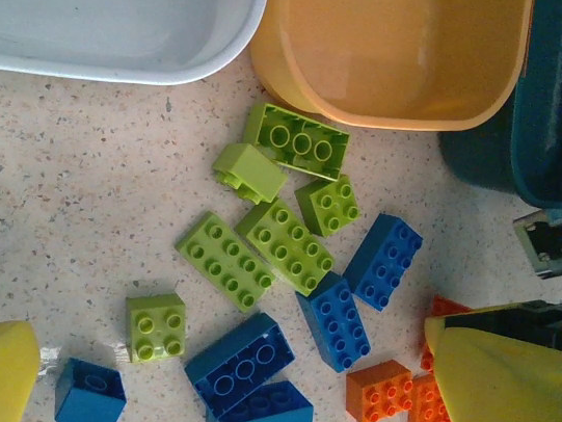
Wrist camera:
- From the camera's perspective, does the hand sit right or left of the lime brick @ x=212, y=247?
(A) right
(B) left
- A
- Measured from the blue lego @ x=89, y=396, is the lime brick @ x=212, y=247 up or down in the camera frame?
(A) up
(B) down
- A
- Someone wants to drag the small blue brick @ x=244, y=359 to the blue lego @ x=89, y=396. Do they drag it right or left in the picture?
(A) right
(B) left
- B
